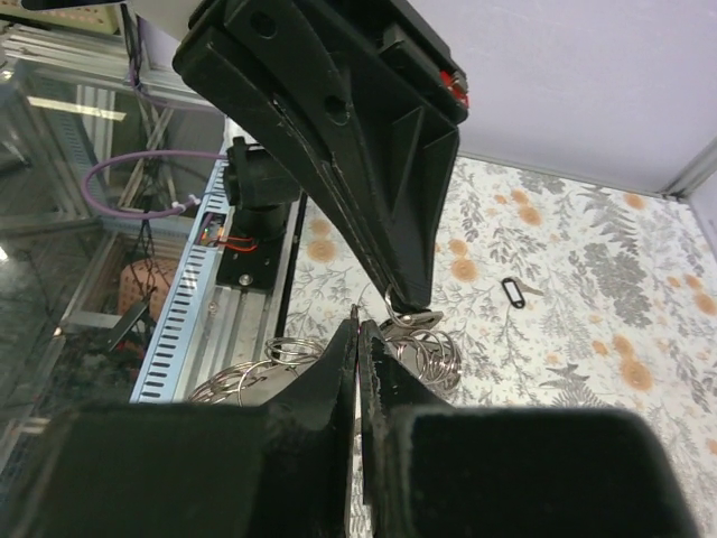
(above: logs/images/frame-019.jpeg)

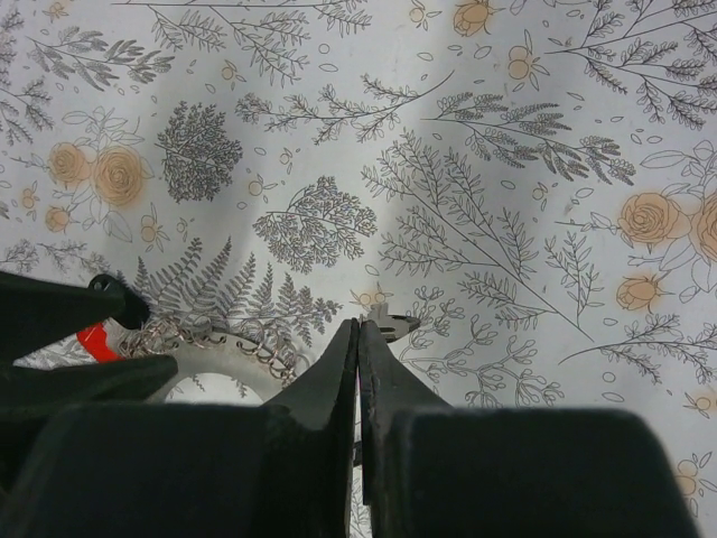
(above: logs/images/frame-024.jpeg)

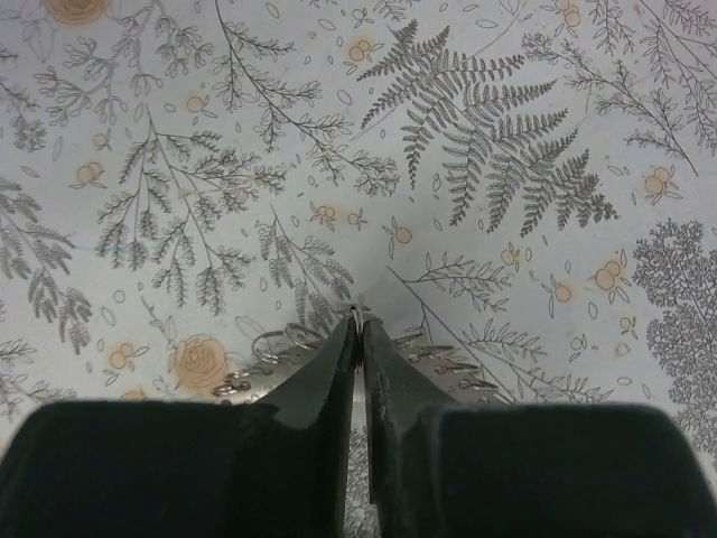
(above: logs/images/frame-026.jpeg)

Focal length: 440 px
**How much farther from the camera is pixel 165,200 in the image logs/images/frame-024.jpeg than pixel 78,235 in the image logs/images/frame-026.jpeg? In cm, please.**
5.4 cm.

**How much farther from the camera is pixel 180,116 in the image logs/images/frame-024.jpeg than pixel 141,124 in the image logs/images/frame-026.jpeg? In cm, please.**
3.9 cm.

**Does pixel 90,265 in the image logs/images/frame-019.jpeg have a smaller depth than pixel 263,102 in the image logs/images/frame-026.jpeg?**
No.

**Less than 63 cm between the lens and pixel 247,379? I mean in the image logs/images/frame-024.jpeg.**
Yes.

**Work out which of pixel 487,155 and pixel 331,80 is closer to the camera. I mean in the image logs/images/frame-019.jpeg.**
Pixel 331,80.

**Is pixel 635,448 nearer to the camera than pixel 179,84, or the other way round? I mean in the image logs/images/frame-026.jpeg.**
Pixel 635,448.

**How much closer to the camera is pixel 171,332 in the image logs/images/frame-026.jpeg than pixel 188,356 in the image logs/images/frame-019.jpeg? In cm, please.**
25.1 cm.

